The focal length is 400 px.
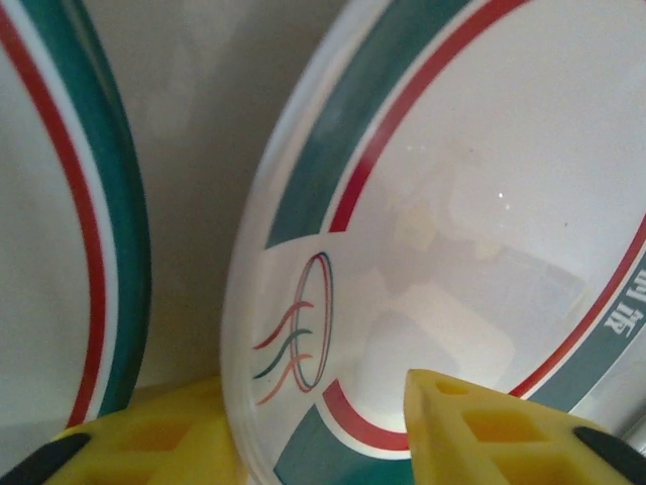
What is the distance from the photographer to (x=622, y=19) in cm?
9.4

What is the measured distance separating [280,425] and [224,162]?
5.6 centimetres

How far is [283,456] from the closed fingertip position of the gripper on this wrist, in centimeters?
1.8

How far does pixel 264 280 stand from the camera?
2.52 inches

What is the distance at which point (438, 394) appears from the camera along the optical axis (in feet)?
0.25

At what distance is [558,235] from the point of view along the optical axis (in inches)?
4.92

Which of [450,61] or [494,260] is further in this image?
[494,260]

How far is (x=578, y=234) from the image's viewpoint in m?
0.13

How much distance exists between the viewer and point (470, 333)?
0.12 metres

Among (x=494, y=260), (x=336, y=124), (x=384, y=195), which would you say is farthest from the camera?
(x=494, y=260)

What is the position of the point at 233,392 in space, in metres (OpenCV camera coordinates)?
(-0.016, 0.026, 0.068)

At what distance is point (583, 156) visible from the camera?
11.4 centimetres

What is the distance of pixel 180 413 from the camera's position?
7.1 centimetres

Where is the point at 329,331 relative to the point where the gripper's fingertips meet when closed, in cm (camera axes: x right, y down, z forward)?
(0.0, -1.5, -0.4)

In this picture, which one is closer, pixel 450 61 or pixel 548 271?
pixel 450 61

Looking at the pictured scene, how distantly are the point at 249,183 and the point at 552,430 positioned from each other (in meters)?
0.06

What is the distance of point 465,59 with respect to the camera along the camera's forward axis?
7.7cm

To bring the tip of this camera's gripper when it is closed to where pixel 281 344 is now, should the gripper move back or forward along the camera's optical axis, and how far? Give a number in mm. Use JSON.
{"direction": "back", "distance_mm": 19}

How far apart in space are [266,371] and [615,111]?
0.12m

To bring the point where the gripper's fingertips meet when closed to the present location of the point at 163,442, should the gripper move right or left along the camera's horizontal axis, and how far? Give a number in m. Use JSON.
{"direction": "left", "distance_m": 0.030}

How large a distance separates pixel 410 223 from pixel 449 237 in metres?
0.02

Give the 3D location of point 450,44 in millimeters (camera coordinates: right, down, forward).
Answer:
(23, -35, 71)

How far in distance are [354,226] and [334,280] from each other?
1.2cm

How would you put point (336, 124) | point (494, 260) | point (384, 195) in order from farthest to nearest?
1. point (494, 260)
2. point (384, 195)
3. point (336, 124)

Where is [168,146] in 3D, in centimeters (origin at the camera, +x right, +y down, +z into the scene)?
(-2.4, -1.5, 6.0)

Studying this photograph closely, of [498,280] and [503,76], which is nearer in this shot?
[503,76]

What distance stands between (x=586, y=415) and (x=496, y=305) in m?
0.19
